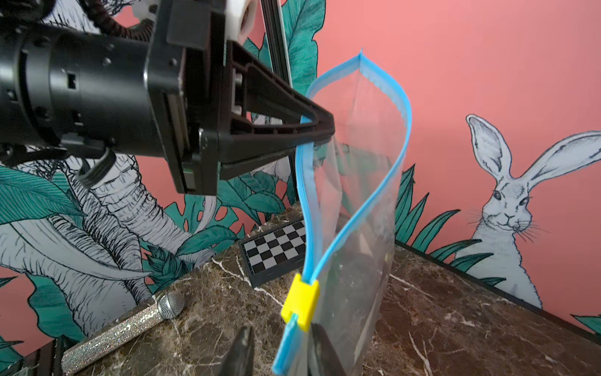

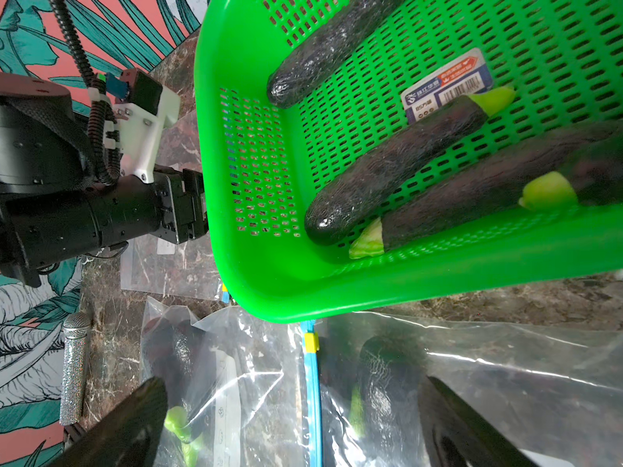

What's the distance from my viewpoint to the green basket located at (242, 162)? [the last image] 22.6 cm
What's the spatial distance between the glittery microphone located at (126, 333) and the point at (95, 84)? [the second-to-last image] 55.3 cm
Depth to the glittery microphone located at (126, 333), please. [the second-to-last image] 47.0 cm
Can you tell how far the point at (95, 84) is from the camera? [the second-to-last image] 10.4 cm
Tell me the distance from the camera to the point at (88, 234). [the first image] 50.1 cm
